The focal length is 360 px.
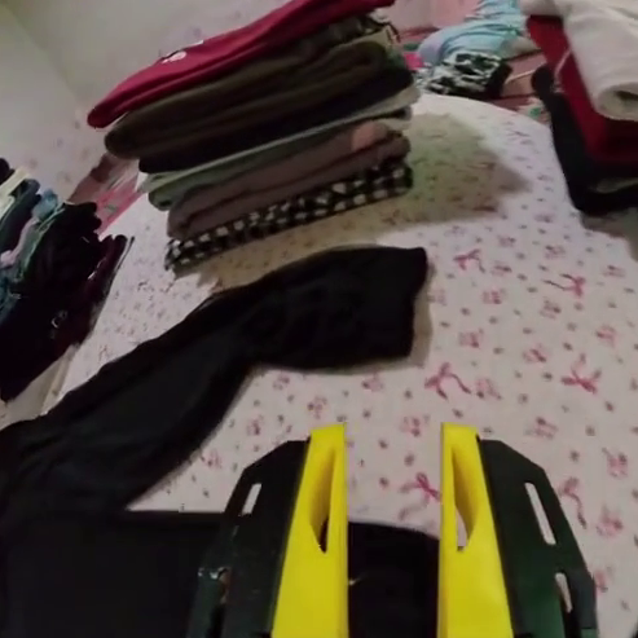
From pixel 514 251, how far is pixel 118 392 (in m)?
0.529

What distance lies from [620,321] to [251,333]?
0.353 meters

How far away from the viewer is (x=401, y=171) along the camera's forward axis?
0.477 m

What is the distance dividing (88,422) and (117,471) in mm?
140

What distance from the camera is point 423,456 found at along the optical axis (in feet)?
0.810

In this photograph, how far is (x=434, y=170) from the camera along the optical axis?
0.498 meters

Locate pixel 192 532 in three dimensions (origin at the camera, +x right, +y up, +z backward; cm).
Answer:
(-12.6, -18.5, -28.8)

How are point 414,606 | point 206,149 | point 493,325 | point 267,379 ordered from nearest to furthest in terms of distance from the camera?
point 414,606
point 493,325
point 267,379
point 206,149

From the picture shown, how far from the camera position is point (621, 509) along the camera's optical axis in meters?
0.158

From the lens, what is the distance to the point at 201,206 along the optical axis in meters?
0.528

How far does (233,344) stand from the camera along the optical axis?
39.0cm

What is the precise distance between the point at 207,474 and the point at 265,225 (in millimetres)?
357

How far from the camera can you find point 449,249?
0.378m

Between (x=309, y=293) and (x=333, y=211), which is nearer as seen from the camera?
(x=309, y=293)

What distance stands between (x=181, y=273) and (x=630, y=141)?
2.033ft

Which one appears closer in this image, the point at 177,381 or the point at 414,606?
the point at 414,606

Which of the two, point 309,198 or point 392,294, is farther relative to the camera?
point 309,198

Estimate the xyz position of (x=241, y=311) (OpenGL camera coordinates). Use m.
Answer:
(-0.089, 0.011, -0.426)

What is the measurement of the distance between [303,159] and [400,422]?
1.212ft

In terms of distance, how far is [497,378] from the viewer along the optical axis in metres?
0.262

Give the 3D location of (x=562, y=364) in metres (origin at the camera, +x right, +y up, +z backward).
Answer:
(0.190, -0.026, -0.245)

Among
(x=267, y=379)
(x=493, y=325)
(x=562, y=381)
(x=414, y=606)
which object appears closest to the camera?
(x=414, y=606)

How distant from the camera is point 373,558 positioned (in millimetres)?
207
